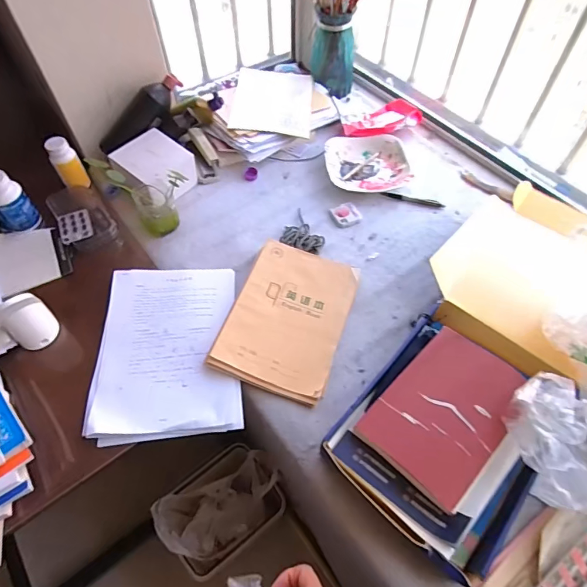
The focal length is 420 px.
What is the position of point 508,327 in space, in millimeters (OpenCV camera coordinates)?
(327, 52, 637)

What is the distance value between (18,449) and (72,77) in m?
0.675

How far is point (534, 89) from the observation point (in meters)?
0.846

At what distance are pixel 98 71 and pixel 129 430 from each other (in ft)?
2.277

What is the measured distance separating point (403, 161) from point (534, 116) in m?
0.278

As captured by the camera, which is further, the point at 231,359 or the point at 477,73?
the point at 477,73

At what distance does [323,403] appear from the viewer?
0.638 meters

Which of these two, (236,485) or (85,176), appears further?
(236,485)

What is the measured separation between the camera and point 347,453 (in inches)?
22.23

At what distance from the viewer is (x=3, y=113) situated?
1.207m

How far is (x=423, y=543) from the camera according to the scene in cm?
50.2

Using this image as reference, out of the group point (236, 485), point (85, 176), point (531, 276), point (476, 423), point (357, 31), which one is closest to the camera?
point (476, 423)

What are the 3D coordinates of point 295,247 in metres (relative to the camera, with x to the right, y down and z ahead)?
(0.004, -0.086, 0.786)

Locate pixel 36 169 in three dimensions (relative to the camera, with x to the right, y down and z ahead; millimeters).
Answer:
(-817, -396, 1333)

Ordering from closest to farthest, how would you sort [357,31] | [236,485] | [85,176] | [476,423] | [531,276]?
[476,423] → [531,276] → [85,176] → [236,485] → [357,31]

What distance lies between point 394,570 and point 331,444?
166 mm

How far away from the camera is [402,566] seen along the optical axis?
0.521 meters

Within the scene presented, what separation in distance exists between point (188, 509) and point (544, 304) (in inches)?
32.28

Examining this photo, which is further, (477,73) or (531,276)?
(477,73)

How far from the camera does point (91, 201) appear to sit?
87.2cm

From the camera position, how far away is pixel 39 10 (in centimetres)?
72.2

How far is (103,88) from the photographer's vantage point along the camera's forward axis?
85.2 centimetres

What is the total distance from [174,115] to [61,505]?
935mm
